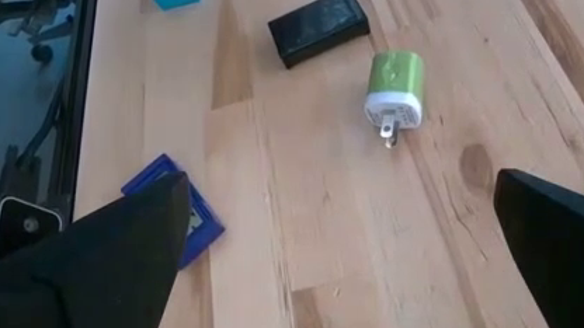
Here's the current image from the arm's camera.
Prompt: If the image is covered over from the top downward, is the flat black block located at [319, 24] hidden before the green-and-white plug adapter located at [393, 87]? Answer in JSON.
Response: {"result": "yes"}

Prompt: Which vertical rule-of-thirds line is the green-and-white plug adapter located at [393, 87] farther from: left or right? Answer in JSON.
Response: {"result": "left"}

